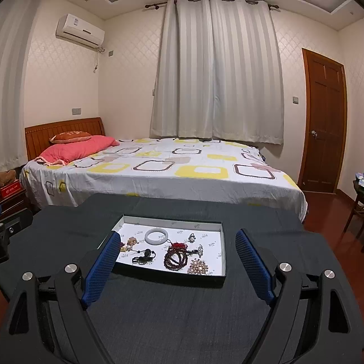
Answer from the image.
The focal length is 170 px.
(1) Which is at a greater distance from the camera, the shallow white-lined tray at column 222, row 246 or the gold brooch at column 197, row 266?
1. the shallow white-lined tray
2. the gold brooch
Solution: 1
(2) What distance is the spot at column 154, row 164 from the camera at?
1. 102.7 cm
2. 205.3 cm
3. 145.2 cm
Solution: 1
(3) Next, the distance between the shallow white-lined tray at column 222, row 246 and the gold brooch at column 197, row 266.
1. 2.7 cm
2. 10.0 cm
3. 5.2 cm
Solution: 2
